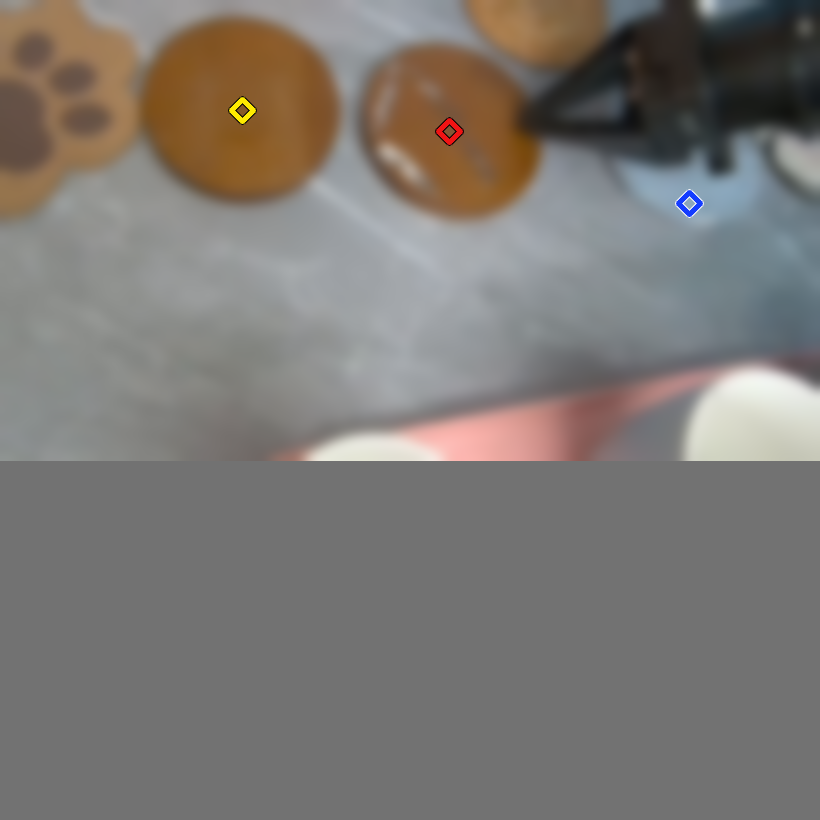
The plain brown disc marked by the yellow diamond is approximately 10.8 cm in width.
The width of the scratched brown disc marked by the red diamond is 11.0 cm.
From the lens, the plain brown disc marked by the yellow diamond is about 36.4 cm away.
